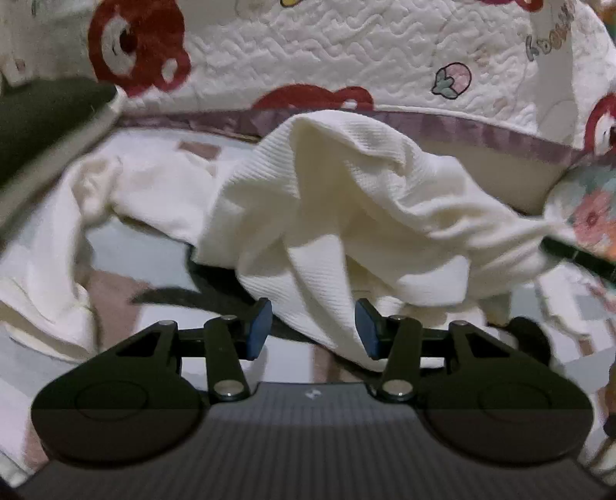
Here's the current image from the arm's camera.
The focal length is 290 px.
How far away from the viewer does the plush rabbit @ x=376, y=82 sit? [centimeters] Not in the image
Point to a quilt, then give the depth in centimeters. x=347, y=58, 37.6 centimeters
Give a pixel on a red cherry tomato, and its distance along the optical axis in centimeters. Can't see any red cherry tomato
